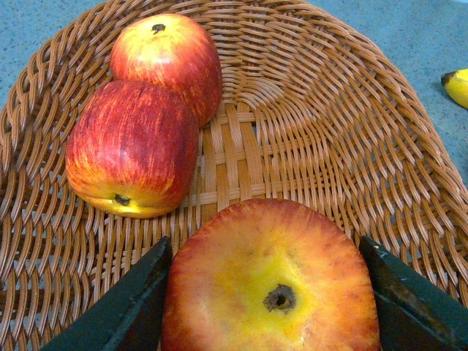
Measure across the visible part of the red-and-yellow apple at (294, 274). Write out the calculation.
Real size ≈ 5.6 cm
Endpoints: (170, 274), (368, 274)
Size in the image = 368 - 170 = 198 px
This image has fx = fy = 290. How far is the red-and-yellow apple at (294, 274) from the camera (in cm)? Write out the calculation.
Depth = focal length × real size / size in the image = 290 × 5.6 / 198 = 8.2 cm
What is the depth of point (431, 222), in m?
0.156
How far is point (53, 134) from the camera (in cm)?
16.4
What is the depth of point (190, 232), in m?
0.186
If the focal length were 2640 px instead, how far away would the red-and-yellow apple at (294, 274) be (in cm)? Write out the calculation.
Depth = focal length × real size / size in the image = 2640 × 5.6 / 198 = 74.7 cm
